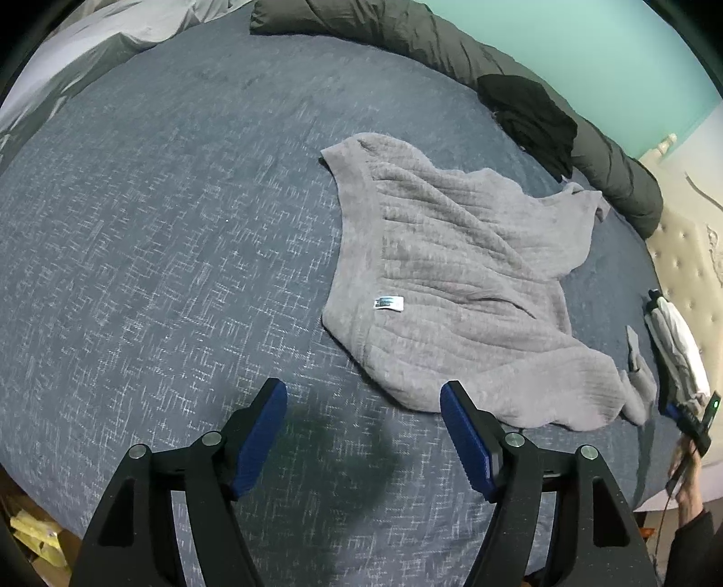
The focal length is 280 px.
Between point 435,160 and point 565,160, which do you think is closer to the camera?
point 435,160

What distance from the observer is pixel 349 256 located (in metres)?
0.24

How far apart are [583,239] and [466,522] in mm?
593

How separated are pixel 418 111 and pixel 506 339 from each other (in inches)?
16.81

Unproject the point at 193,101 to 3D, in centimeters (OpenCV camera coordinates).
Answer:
(-24.4, -29.2, 25.7)

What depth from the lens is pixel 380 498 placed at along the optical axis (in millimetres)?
176

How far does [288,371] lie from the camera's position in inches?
7.63

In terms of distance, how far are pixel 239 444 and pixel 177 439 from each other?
0.421 ft

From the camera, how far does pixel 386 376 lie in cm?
19.1

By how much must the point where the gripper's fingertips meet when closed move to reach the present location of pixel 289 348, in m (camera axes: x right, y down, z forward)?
(-0.056, -0.001, 0.070)

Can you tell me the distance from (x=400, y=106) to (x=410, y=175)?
0.26 meters

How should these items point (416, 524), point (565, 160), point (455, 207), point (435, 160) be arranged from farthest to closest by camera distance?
1. point (565, 160)
2. point (435, 160)
3. point (455, 207)
4. point (416, 524)

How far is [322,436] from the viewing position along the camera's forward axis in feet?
0.60

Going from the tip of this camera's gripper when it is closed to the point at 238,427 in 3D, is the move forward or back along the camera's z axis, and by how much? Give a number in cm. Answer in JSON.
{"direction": "back", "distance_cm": 5.5}

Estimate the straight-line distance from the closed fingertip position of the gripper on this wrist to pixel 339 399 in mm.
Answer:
80

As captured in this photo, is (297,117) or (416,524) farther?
(297,117)

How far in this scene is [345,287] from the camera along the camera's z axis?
0.739ft

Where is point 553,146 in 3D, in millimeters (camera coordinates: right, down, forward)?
(546, -453, 555)

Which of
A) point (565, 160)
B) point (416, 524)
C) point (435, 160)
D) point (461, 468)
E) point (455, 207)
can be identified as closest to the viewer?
point (416, 524)

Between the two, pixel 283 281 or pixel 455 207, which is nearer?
pixel 283 281

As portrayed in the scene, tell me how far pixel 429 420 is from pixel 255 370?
14.7 cm

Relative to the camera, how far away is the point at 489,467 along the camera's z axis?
0.210 feet

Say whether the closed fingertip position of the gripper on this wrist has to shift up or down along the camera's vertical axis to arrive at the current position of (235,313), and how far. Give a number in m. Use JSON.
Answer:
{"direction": "up", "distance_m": 0.028}

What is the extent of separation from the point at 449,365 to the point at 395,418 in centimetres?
6.4

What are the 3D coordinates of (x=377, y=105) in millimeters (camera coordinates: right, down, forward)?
(24, -335, 377)

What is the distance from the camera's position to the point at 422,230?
0.26 meters

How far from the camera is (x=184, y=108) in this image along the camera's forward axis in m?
0.25
